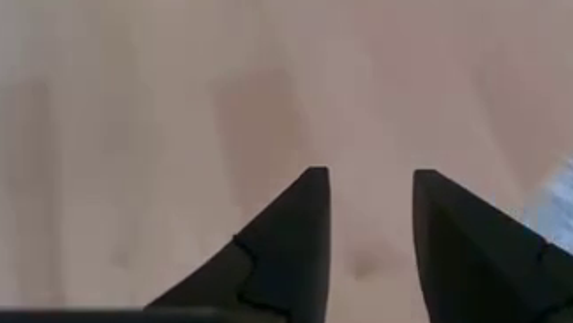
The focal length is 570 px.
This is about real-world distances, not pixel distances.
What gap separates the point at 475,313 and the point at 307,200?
0.095ft

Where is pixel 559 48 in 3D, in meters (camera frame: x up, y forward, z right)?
(0.063, 0.308, 0.154)

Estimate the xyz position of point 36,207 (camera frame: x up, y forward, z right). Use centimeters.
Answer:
(-2.4, 32.2, -13.5)

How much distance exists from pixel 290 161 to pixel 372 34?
0.298 ft

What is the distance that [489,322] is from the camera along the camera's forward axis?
2.86 inches

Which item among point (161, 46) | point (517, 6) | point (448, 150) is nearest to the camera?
point (448, 150)

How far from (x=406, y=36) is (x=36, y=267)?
236 mm

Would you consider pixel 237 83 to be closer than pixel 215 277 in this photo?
No

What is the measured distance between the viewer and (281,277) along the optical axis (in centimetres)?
6.8

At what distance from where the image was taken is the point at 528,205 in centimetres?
28.2

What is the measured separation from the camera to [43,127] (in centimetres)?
33.9

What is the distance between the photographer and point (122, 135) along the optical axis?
330mm

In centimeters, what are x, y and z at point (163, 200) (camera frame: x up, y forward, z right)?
(-2.0, 31.2, -6.5)

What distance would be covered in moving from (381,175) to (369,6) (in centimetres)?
10.8

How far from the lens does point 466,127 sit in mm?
301

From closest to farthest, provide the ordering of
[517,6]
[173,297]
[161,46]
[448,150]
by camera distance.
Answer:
[173,297] → [448,150] → [517,6] → [161,46]

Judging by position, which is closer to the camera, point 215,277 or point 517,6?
point 215,277

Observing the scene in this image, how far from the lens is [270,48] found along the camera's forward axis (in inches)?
13.21

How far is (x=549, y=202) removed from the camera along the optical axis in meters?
0.28

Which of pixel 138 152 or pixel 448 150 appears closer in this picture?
pixel 448 150

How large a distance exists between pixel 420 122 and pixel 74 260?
0.636ft

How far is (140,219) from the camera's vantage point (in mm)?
310

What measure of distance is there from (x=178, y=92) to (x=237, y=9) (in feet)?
0.21
